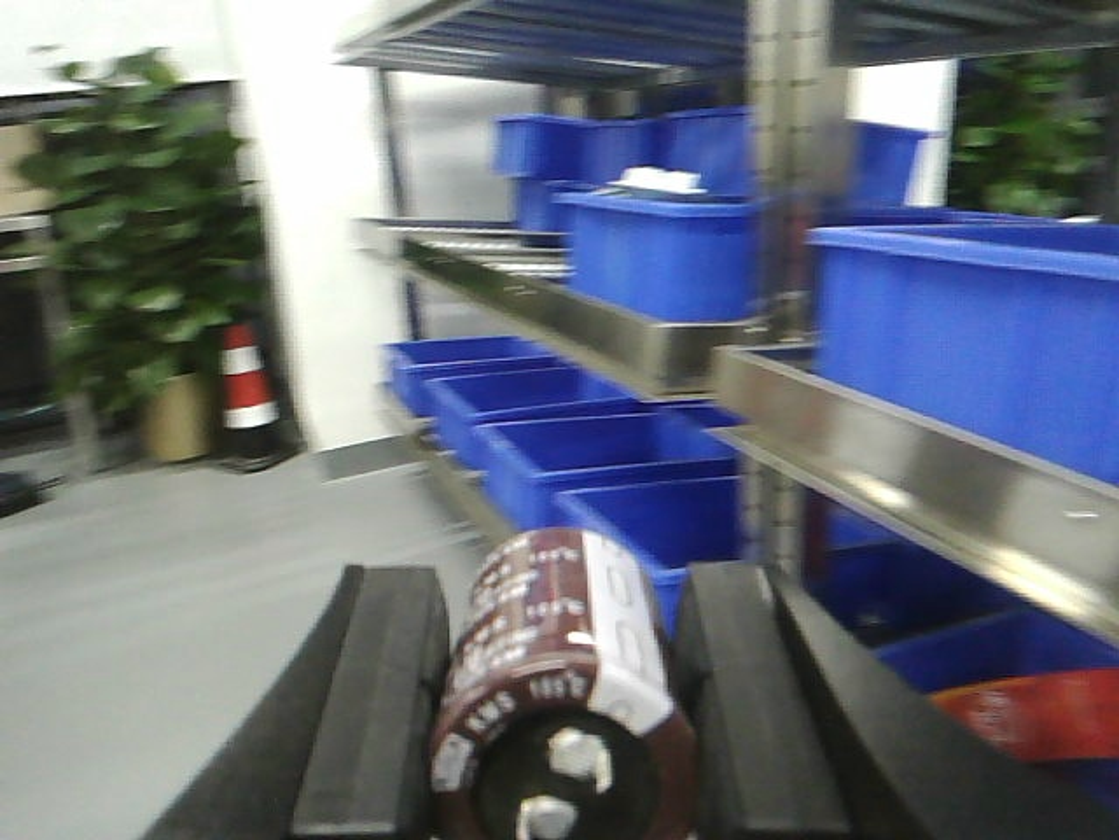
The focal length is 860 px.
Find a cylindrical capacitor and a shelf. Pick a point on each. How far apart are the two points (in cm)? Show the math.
Cylindrical capacitor: at (560, 672), depth ≈ 9.5 cm
Shelf: at (910, 475), depth ≈ 78.5 cm
Gap across the image ≈ 32.3 cm
Depth gap = 78.5 - 9.5 = 69.0 cm
Total distance = sqrt(gap across the image^2 + depth gap^2) = sqrt(32.3^2 + 69.0^2) = 76.2 cm
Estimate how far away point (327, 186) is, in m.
2.624
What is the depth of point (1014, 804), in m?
0.068
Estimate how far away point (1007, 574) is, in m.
0.681
